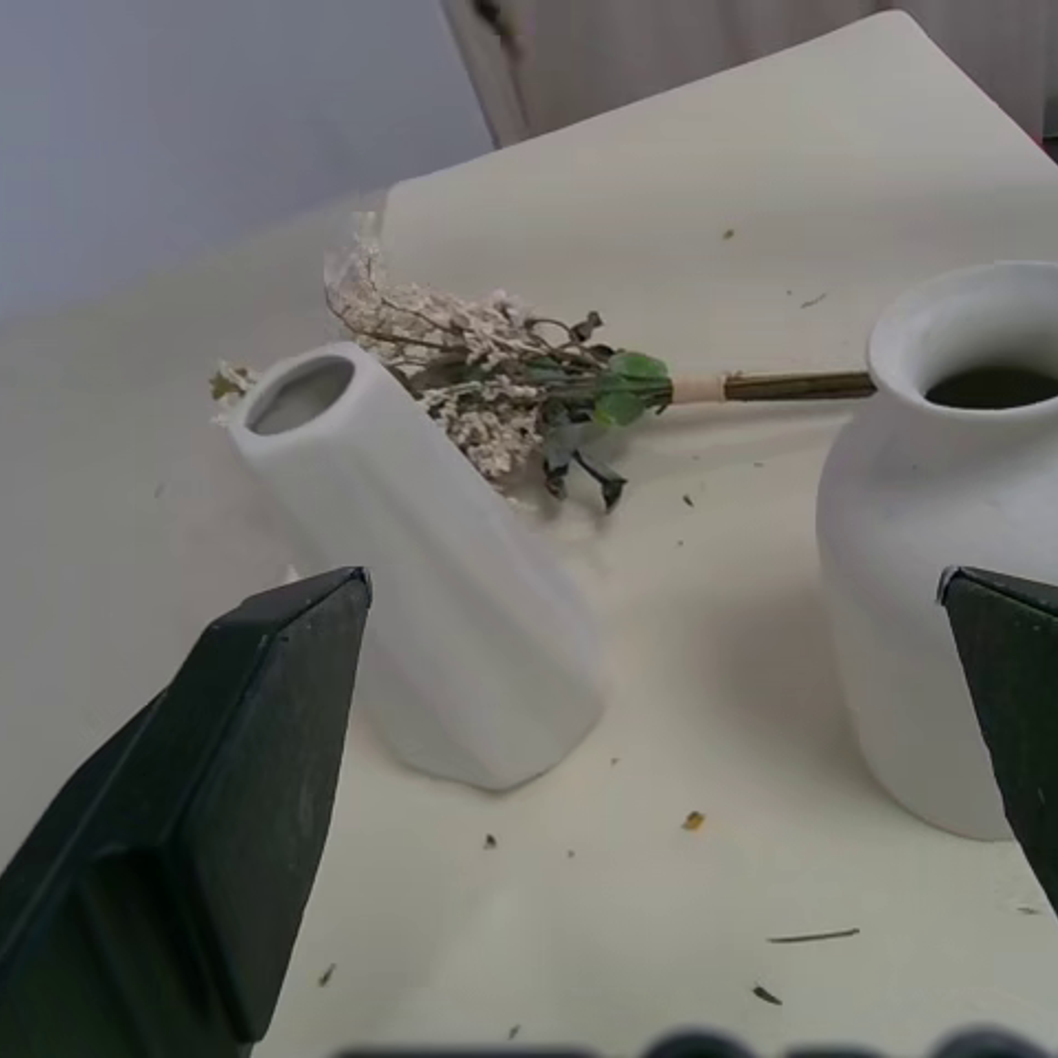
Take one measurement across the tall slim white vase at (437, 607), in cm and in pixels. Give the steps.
True size ≈ 14.3 cm
Opposite edges: (266, 375), (553, 763)
Apparent size = sqrt((553 - 266)^2 + (763 - 375)^2) = 483 px
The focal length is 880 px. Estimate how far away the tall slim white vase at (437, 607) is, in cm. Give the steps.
Depth = focal length * true size / apparent size = 880 * 14.3 / 483 = 26.1 cm
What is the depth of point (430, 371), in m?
0.35
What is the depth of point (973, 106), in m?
0.46
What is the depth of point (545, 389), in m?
0.34
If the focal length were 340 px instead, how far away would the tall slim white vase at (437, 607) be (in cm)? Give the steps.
Depth = focal length * true size / apparent size = 340 * 14.3 / 483 = 10.1 cm
